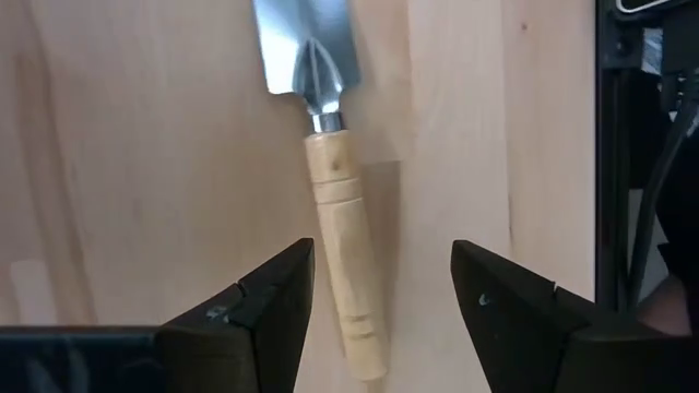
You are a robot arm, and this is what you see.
Query: So if I just push forward from here, do I pass within 0.5 inches of the trowel at 329,164? (Y/N)
Result: N
Query: How far does the arm still need to advance before the fingertips are even with the trowel at 329,164?
Result: 1.2 inches
